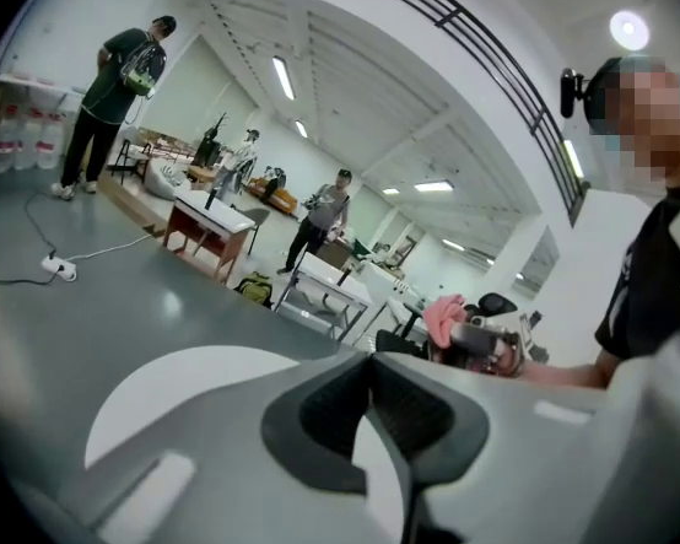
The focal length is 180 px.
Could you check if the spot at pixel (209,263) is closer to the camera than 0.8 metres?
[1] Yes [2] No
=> [2] No
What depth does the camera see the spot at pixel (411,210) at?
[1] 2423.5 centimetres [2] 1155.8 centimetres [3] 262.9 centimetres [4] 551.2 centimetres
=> [4] 551.2 centimetres
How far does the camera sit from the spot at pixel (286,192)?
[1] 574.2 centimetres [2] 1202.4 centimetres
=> [1] 574.2 centimetres
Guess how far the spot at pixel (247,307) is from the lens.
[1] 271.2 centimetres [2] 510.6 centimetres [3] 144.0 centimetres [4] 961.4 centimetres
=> [3] 144.0 centimetres
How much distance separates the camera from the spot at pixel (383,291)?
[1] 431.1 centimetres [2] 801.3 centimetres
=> [1] 431.1 centimetres
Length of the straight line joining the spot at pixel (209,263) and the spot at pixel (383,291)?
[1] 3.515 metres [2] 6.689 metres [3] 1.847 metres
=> [1] 3.515 metres
